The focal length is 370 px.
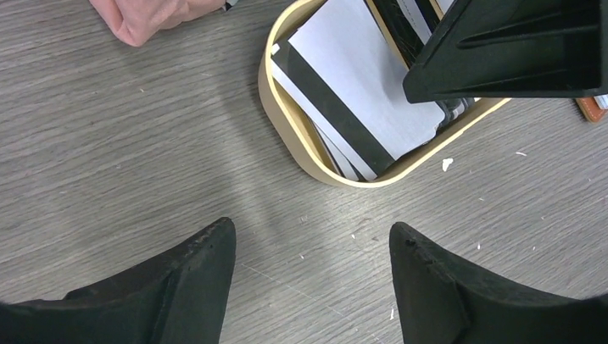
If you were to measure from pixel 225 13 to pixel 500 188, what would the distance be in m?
0.22

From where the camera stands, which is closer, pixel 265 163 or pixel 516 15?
pixel 516 15

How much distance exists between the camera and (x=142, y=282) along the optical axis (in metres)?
0.08

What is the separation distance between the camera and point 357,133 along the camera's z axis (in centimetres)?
19.8

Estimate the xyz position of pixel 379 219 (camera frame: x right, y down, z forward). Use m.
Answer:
(0.048, 0.030, 0.231)

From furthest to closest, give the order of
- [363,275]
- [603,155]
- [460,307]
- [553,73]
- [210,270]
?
1. [603,155]
2. [363,275]
3. [553,73]
4. [210,270]
5. [460,307]

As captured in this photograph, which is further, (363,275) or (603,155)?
(603,155)

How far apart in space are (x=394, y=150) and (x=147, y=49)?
0.14 meters

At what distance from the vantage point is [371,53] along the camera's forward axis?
19.3 centimetres

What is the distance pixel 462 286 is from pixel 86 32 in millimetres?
212

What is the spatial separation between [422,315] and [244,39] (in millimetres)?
178

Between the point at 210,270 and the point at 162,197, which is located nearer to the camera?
the point at 210,270

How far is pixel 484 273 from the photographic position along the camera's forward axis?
8.8 cm

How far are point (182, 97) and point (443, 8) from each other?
0.16m

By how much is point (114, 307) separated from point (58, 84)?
171 mm

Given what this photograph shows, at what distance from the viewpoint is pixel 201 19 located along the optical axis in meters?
0.21

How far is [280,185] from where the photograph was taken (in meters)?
0.22

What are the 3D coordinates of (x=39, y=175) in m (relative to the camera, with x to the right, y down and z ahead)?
(-0.132, 0.002, 0.186)

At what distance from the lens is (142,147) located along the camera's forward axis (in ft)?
0.65

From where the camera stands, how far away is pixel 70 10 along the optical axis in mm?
194

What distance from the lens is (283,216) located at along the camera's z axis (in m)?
0.21

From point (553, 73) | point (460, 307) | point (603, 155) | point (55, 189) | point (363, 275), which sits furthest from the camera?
point (603, 155)

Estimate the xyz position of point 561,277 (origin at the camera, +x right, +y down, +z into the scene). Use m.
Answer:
(0.196, 0.080, 0.266)
